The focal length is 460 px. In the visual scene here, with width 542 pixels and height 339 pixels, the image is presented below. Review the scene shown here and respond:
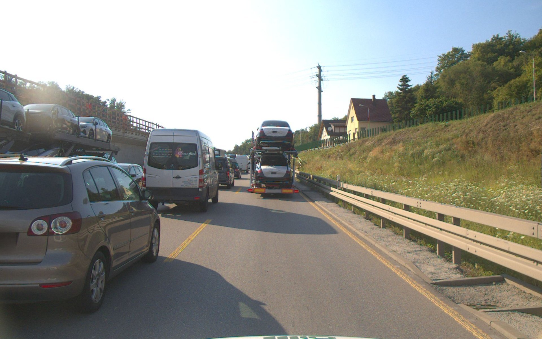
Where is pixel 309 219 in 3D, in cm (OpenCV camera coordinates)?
(103, 152, 1384)

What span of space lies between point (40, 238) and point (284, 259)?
15.0 ft

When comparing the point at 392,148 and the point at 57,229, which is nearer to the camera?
the point at 57,229

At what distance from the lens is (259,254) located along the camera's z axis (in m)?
8.12

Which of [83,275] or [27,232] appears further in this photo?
[83,275]

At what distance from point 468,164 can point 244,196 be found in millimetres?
16008

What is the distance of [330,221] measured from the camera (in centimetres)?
1338

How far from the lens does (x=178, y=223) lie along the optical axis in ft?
40.2

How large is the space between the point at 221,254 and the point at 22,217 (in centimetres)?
462

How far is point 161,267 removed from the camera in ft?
22.7

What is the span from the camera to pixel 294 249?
8911 millimetres

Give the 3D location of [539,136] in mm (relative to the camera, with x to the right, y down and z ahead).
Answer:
(15029, -1666, 25999)

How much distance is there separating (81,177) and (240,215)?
10.1 m

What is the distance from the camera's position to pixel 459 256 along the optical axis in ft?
24.7

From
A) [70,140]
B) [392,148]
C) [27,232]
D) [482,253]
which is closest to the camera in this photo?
[27,232]

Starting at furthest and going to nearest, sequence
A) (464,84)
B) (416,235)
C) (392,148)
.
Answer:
1. (464,84)
2. (392,148)
3. (416,235)

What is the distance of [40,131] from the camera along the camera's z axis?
18.8 meters

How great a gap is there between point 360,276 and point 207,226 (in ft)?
19.9

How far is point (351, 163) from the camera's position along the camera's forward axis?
49650mm

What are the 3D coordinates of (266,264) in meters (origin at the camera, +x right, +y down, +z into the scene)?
(-0.14, 1.50, 7.30)

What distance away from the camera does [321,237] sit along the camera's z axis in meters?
10.2

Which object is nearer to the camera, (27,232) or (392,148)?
(27,232)

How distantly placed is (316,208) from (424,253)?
362 inches
